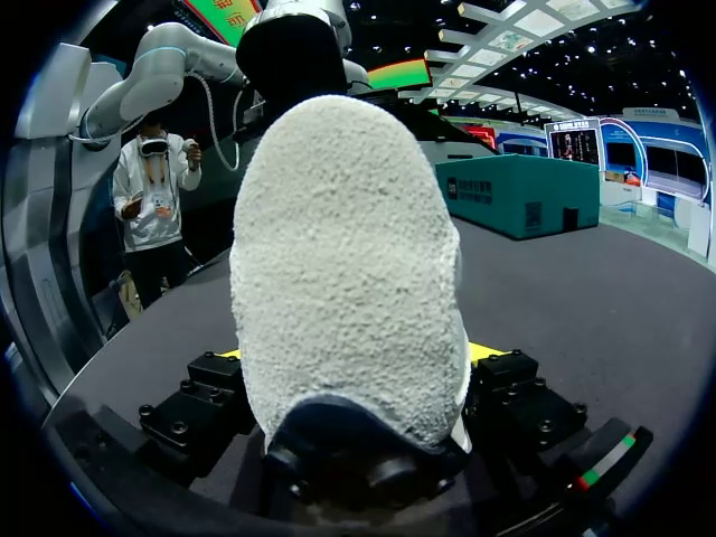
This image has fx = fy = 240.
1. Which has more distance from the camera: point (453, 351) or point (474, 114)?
point (474, 114)
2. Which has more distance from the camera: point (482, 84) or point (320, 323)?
point (482, 84)
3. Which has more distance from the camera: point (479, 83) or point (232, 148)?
point (479, 83)
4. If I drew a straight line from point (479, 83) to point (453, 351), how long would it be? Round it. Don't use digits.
seven hundred thirty-eight centimetres
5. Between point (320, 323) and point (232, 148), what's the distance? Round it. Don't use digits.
two hundred ninety-one centimetres
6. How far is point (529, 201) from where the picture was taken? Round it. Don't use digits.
thirty-one centimetres
